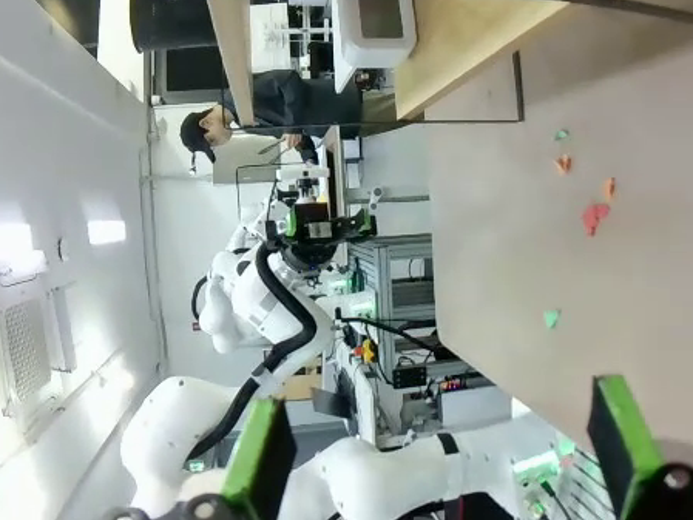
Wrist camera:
The z-distance from the camera to pixel [527, 384] is 0.69 m.
The distance between the lens and pixel [116, 343] is 4.57 m.
Of pixel [175, 159] and pixel [565, 267], the one nearer the lens is pixel [565, 267].
